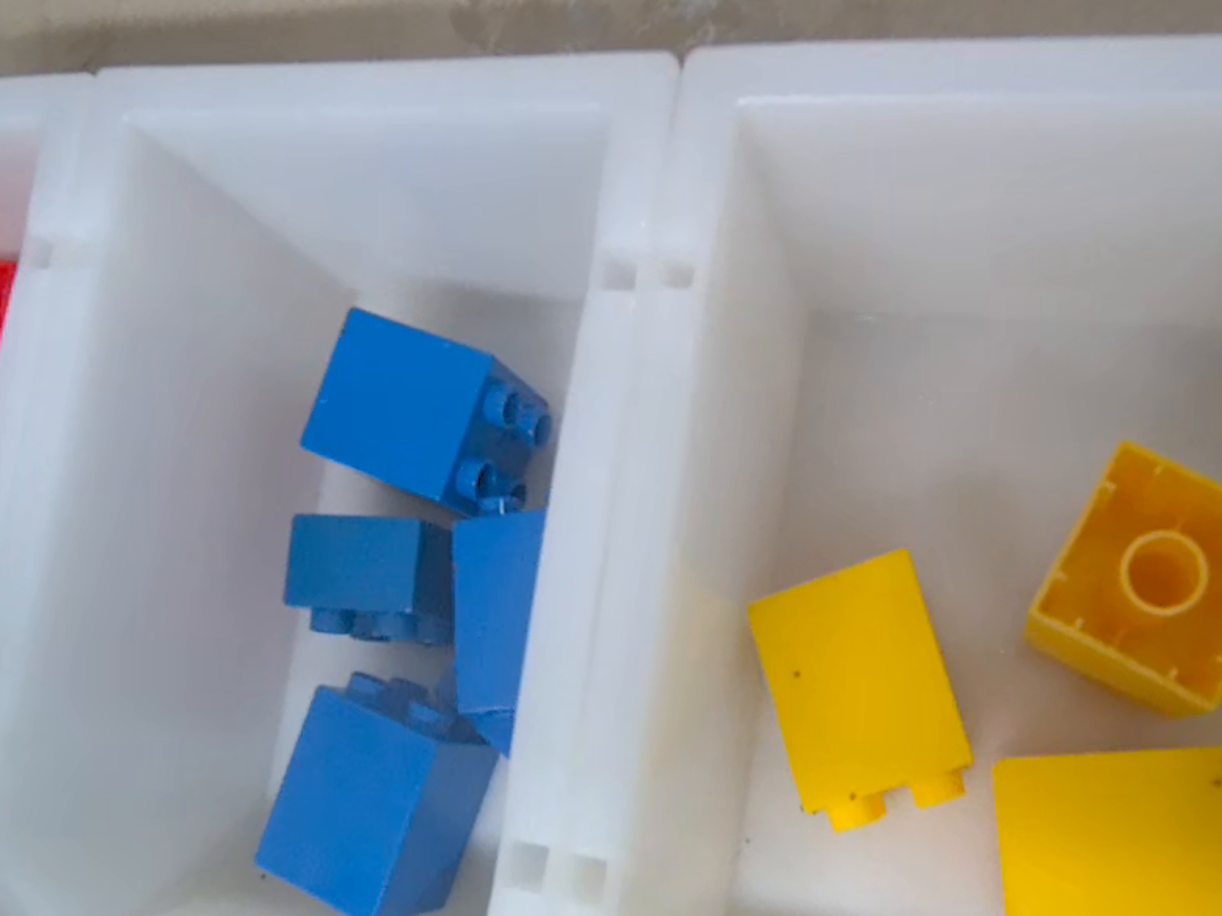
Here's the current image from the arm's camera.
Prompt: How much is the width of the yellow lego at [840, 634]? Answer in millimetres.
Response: 31 millimetres

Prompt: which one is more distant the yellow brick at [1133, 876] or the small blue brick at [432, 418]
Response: the small blue brick

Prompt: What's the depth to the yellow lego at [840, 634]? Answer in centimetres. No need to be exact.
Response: 20 centimetres

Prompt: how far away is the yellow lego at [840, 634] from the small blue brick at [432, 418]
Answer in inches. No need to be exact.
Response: 4 inches

